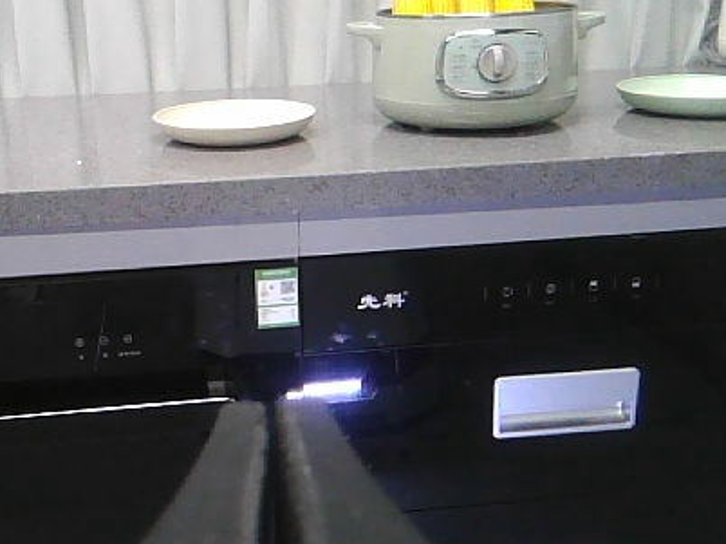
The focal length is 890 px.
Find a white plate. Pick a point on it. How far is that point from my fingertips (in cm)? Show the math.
Where the fingertips would meet: at (269, 460), depth ~ 12.0 cm
White plate: at (210, 132), depth ~ 99.1 cm
Ahead = object depth - fingertip depth = 99.1 - 12.0 = 87.1 cm
Right of the fingertips ~ -6.3 cm
Down from the fingertips ~ -14.6 cm
Distance = sqrt(ahead**2 + right**2 + down**2) = sqrt(87.1**2 + (-6.3)**2 + (-14.6)**2) = 88.5 cm
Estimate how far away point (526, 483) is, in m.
1.024
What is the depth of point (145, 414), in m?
0.921
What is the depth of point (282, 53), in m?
1.483
